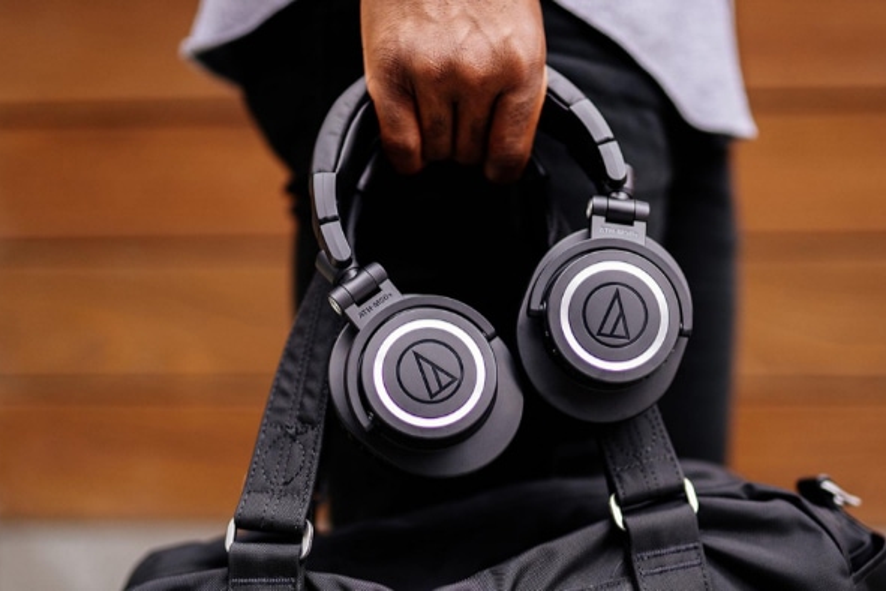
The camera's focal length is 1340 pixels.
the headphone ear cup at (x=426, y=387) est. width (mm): 84
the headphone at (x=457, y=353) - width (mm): 172
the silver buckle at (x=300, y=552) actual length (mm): 43
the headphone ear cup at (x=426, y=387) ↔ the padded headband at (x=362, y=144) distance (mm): 143
